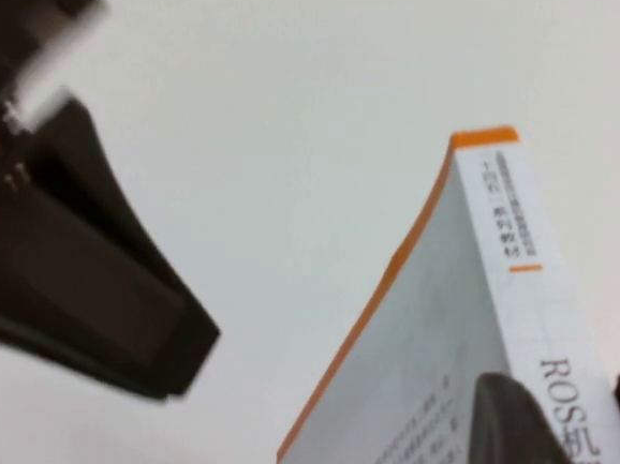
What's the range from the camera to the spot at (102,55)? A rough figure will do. Approx. 45 cm.
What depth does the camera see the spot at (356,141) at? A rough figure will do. Approx. 42 cm.
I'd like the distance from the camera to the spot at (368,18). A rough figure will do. Approx. 44 cm.
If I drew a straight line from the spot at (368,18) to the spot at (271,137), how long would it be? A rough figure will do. Approx. 10 cm.
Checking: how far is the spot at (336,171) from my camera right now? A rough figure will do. Approx. 42 cm.
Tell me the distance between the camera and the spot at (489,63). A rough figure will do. Approx. 43 cm.
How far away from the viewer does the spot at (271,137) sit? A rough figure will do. Approx. 43 cm.
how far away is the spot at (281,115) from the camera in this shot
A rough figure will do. Approx. 43 cm.
